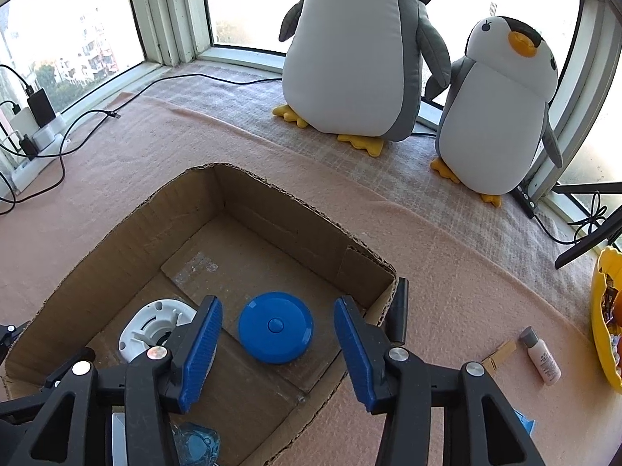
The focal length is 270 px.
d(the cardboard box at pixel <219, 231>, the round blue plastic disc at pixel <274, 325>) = 101 mm
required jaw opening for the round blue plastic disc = 49 mm
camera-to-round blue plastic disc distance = 170 mm
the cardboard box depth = 233 mm
